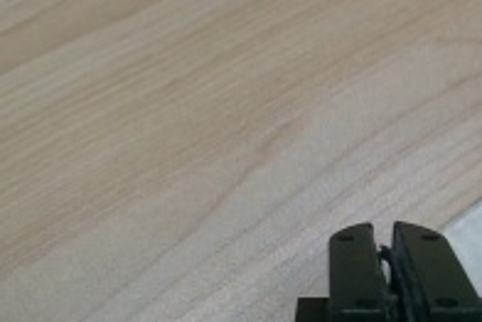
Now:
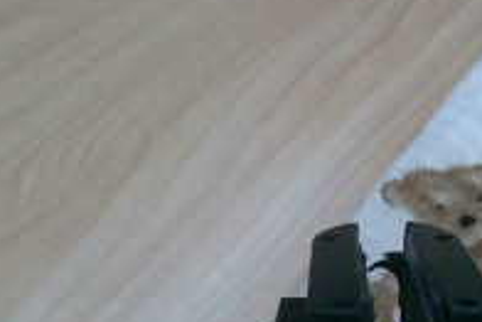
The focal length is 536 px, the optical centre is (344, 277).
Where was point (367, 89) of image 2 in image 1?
out of view
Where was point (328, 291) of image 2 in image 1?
on the gripper
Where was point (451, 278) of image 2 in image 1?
on the gripper
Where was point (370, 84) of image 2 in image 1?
out of view
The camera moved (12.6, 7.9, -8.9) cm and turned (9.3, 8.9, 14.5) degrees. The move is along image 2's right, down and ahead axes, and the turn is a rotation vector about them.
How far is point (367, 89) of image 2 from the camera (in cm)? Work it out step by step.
Match in image 1: out of view, so can't triangulate
Depth: about 21.9 cm
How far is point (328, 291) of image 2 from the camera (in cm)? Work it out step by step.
Match in image 1: it moves with the camera, so can't triangulate
Depth: about 8.8 cm
